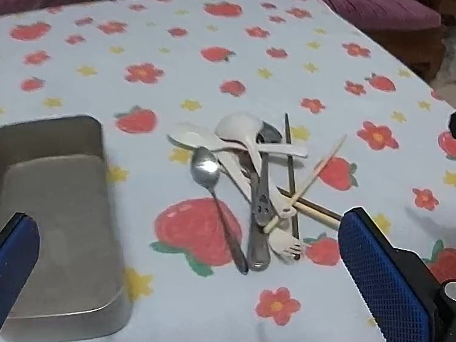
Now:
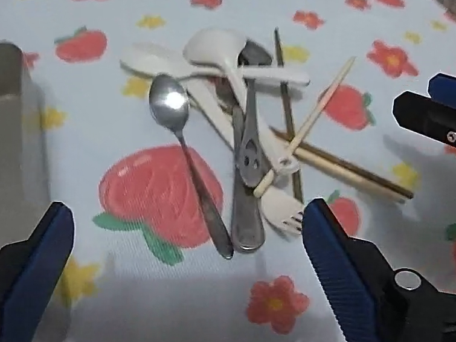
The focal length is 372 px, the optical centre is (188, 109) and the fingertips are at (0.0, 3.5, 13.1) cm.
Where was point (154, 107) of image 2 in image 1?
[195, 171]
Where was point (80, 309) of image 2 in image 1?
[139, 304]
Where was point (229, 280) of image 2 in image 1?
[244, 288]
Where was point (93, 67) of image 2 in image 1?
[147, 138]
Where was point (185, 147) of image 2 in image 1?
[216, 200]
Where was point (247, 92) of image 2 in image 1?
[262, 162]
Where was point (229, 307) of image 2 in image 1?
[244, 306]
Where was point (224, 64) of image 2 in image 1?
[246, 141]
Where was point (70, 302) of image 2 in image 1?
[133, 300]
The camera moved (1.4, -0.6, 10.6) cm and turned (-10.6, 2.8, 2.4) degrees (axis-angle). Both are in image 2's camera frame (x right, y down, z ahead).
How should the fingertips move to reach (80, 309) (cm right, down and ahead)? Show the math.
In image 1: (139, 304)
Lens distortion: significant, but it mostly cancels in the depth
Without the rotation = (139, 304) rotated by (10.6, -2.8, -2.4) degrees = (131, 226)
Disparity in y = 226 - 309 = -83 px
Pixels from centre = 226 - 109 = 117 px
Depth = (focal length * move down - pixels from centre * move ahead) / disparity = (372 * (-0.6) - 117 * 10.6) / (-83) = (-223.2 - 1240.2) / (-83) = -1463.4 / (-83) = 17.6 cm
Right of the camera: about -5.9 cm
Down from the camera: about 10.9 cm
Offset = (right, down, depth) - fingertips = (-5.9, 10.9, 17.6) - (0.0, 3.5, 13.1) = (-5.9, 7.4, 4.5) cm
Between the fingers? no
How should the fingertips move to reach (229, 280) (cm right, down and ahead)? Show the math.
In image 1: (244, 288)
Lens distortion: too large to triangulate
Depth by eye: about 19.5 cm
Right of the camera: about 2.3 cm
Down from the camera: about 9.7 cm
Offset = (right, down, depth) - fingertips = (2.3, 9.7, 19.5) - (0.0, 3.5, 13.1) = (2.3, 6.2, 6.4) cm
Between the fingers? no
